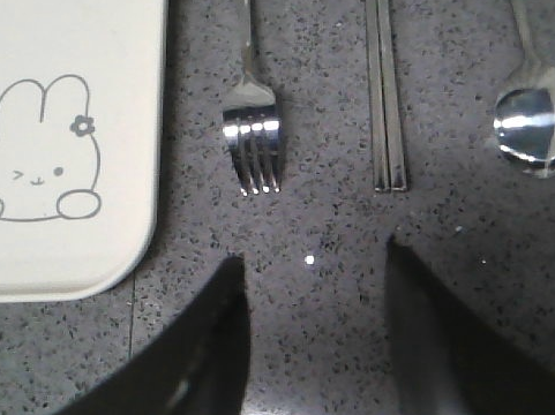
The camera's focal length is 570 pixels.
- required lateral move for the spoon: Right.
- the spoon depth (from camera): 24.3cm.
